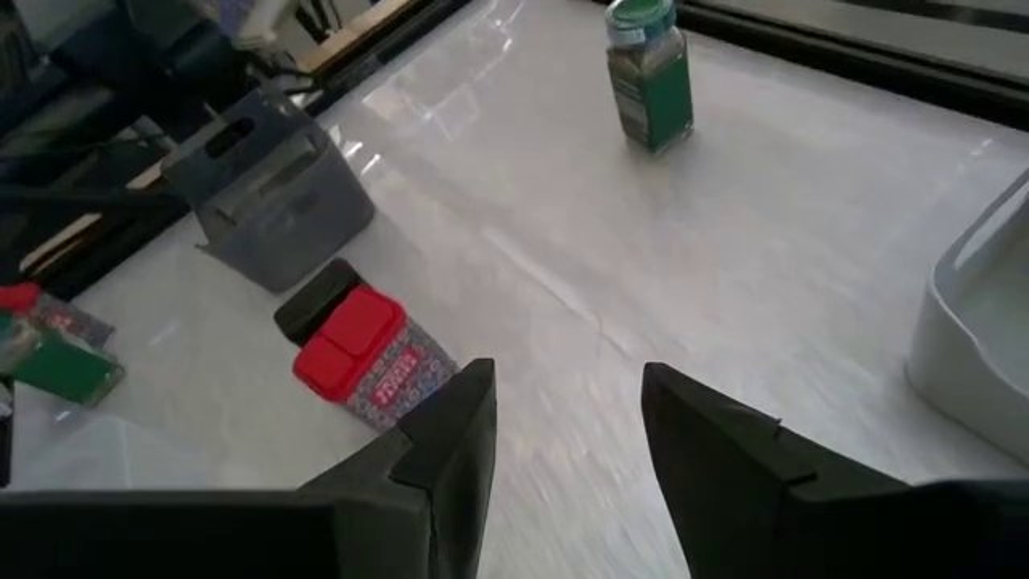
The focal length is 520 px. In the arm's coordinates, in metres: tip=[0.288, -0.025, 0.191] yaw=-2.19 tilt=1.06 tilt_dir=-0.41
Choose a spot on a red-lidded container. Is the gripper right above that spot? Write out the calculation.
Red-lidded container: pixel (373, 364)
Where the gripper would land: (684, 560)
Offset right in the image: about -0.145 m
Offset up in the image: about 0.097 m
Image right, in the arm's axes = (cos(yaw), sin(yaw)) = (cos(-2.19), sin(-2.19)) = (-0.580, -0.814)
Image up, in the arm's axes = (-sin(yaw), cos(yaw)) = (0.814, -0.580)
Move = offset right * image right + offset up * image up = -0.145 * (-0.580, -0.814) + 0.097 * (0.814, -0.580) = (0.163, 0.062) m
Target = tip + move = (0.288, -0.025) + (0.163, 0.062) = (0.451, 0.037) m
Distance to move = sqrt(0.163^2 + 0.062^2) = 0.174 m
Lined up (within 0.02 m)? 0.174 >= 0.02, so no
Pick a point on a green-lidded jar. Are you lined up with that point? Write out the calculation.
Green-lidded jar: pixel (648, 65)
Where the gripper would land: (684, 560)
Offset right in the image: about 0.041 m (measured parallel to the ground, though from here the point appears left of the landing spot)
Offset up in the image: about 0.299 m
Image right, in the arm's axes = (cos(yaw), sin(yaw)) = (cos(-2.19), sin(-2.19)) = (-0.580, -0.814)
Image up, in the arm's axes = (-sin(yaw), cos(yaw)) = (0.814, -0.580)
Move = offset right * image right + offset up * image up = 0.041 * (-0.580, -0.814) + 0.299 * (0.814, -0.580) = (0.220, -0.207) m
Target = tip + move = (0.288, -0.025) + (0.220, -0.207) = (0.508, -0.232) m
Distance to move = sqrt(0.220^2 + (-0.207)^2) = 0.302 m
Lined up (within 0.02 m)? 0.302 >= 0.02, so no
